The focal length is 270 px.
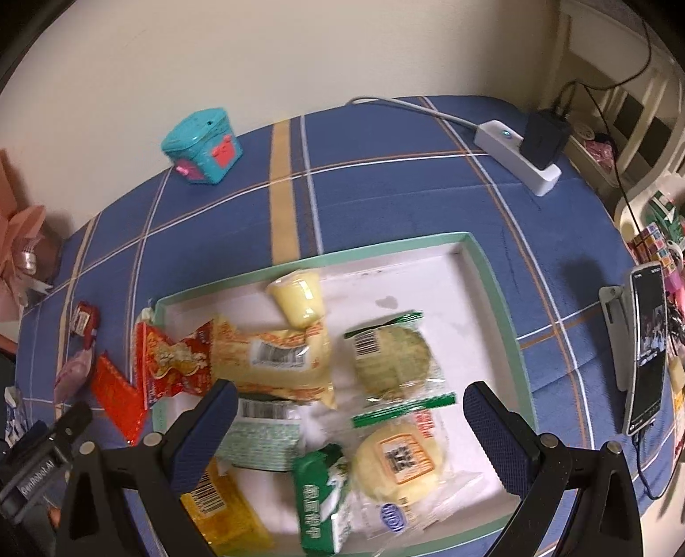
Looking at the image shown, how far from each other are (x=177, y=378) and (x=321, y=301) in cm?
13.9

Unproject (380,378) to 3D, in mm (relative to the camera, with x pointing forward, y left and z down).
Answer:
(163, -24, 63)

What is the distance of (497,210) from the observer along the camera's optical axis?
0.821 ft

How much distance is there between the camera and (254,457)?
150 mm

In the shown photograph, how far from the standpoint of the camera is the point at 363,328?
203mm

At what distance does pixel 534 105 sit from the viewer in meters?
0.365

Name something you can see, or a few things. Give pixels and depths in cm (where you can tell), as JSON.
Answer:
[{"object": "green-rimmed white tray", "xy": [498, 300], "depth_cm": 18.2}, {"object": "stand", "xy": [617, 337]}, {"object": "charger", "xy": [528, 150], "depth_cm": 23.5}, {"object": "red popcorn bag", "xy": [173, 366], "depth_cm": 17.7}, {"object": "yellow jelly cup", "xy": [297, 295], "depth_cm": 19.8}]

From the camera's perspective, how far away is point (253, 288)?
0.755ft

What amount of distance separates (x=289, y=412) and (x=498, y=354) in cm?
16.3

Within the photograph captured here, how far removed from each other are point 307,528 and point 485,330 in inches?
7.74

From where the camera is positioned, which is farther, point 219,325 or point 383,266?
point 383,266

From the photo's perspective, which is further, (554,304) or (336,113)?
(336,113)

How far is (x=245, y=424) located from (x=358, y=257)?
6.08 inches

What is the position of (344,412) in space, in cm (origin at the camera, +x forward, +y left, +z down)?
(18.4, -0.1, 9.9)

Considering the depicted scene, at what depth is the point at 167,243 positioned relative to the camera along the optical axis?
29.0 centimetres

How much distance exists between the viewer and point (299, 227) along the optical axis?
0.874 feet

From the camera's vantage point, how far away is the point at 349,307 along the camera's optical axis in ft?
0.731

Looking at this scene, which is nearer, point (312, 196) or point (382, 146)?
point (312, 196)
